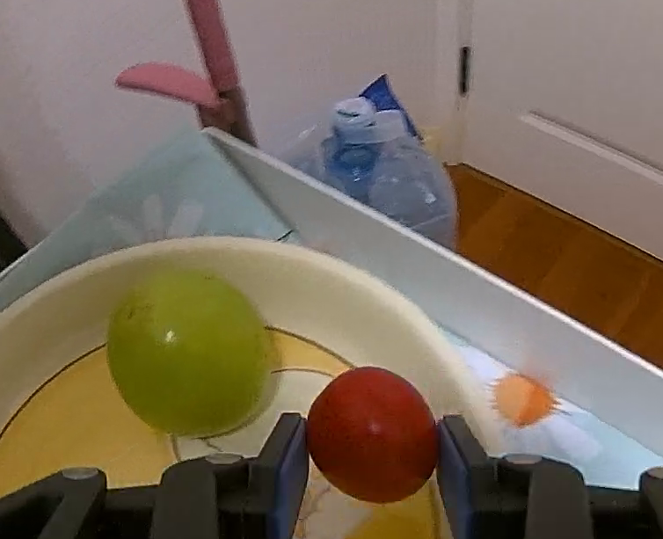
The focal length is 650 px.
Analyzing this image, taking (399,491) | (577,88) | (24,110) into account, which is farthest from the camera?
(577,88)

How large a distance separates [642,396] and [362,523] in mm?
96

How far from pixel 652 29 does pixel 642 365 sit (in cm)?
95.2

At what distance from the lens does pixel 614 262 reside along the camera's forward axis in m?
1.24

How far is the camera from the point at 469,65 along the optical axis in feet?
4.10

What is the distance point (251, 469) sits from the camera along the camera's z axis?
105mm

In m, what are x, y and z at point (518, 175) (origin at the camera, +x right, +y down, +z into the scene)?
(0.398, -0.203, 1.354)

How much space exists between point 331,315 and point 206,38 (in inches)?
10.08

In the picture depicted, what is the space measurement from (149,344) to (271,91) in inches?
33.47

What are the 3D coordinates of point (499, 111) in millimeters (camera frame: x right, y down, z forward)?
(337, -323, 1274)

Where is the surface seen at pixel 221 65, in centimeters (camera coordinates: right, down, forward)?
(-7.5, -13.6, 42.0)

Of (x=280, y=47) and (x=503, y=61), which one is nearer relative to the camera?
(x=280, y=47)

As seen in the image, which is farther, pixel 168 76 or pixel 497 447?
pixel 168 76

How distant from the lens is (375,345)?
21.5 cm

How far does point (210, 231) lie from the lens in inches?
10.37

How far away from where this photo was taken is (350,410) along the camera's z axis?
131 millimetres

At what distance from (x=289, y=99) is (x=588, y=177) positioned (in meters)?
0.61

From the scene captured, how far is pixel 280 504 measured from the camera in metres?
0.10

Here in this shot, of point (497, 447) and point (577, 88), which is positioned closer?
point (497, 447)

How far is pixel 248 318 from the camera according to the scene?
201 mm

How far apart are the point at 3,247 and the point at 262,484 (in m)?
0.59

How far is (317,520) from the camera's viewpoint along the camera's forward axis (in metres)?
0.19

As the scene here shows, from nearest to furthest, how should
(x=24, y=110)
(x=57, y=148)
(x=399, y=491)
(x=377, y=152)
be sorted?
(x=399, y=491), (x=24, y=110), (x=57, y=148), (x=377, y=152)
